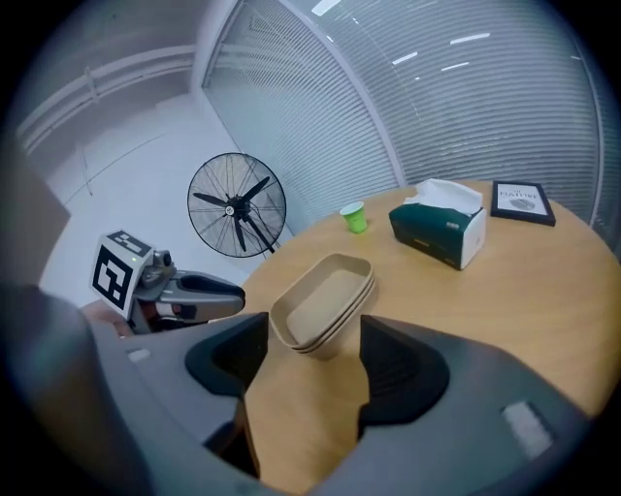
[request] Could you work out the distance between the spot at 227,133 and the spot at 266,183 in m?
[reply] about 0.803m
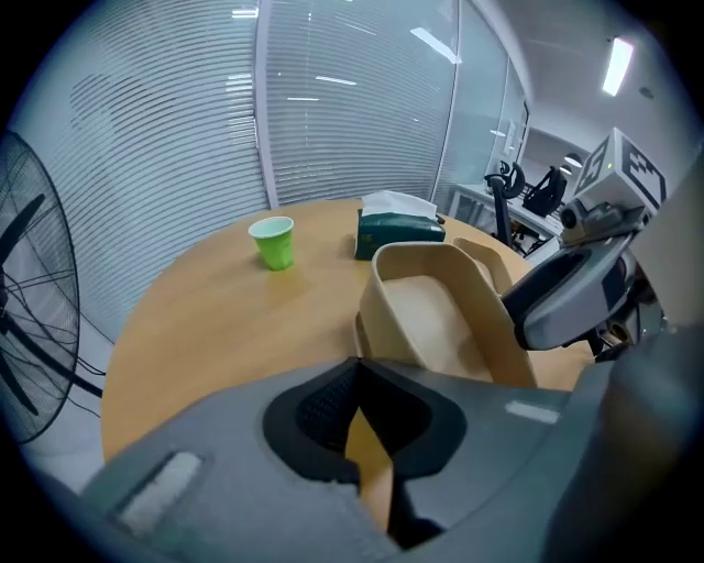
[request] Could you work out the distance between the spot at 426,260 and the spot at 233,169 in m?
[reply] about 0.645m
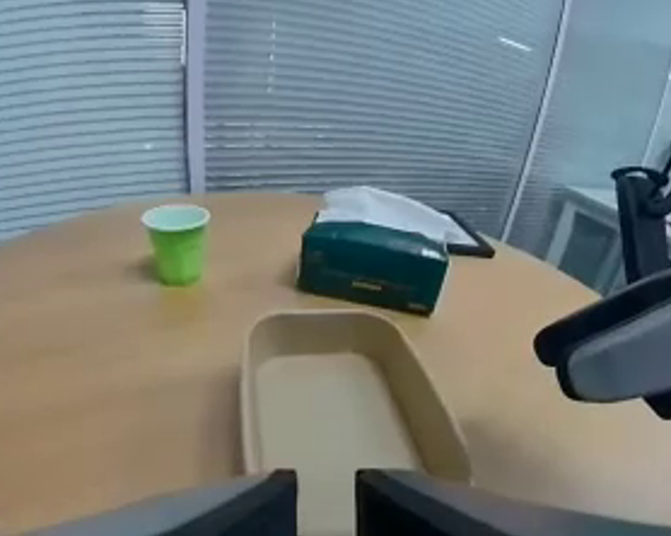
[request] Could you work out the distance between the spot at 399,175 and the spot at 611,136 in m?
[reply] about 1.180m
